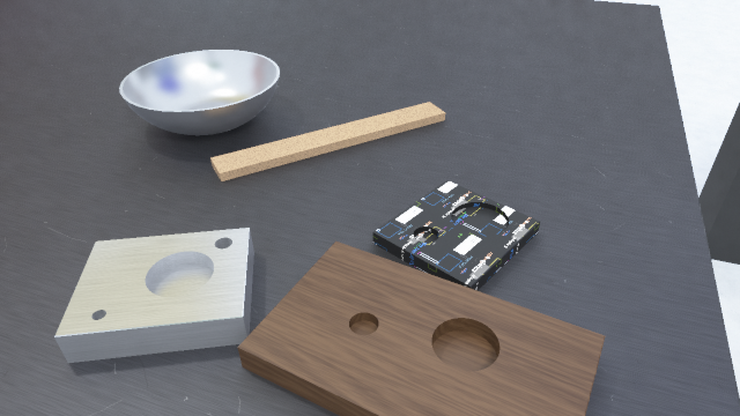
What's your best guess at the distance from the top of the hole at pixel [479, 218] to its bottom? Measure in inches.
0.2
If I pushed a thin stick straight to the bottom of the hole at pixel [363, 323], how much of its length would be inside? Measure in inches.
0.3
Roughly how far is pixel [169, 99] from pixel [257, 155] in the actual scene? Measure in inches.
6.4
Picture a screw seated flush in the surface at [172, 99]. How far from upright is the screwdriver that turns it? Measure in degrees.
37
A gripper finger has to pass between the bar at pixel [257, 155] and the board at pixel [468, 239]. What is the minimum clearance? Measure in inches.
4.3
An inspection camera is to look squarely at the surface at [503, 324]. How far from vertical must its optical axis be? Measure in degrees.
0
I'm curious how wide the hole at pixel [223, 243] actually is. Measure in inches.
0.5
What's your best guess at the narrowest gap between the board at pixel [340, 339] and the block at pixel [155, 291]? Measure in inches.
0.3
